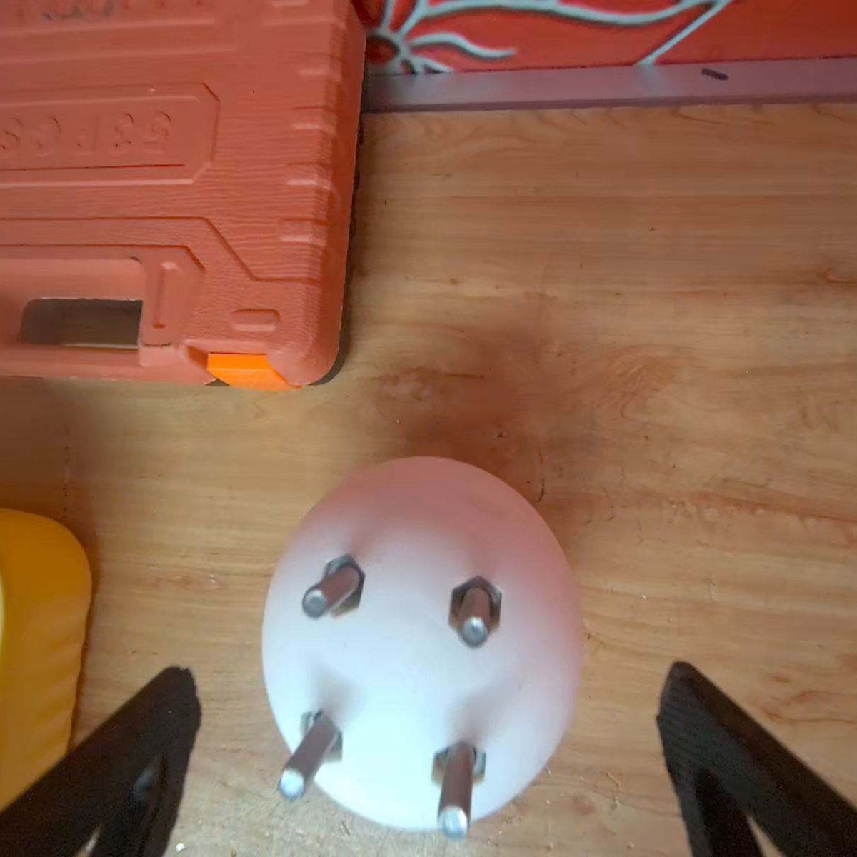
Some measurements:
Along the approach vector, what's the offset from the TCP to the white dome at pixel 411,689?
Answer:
About 0.029 m.
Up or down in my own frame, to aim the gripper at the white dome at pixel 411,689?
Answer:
Down.
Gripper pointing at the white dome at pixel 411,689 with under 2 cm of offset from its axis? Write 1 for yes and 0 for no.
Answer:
0
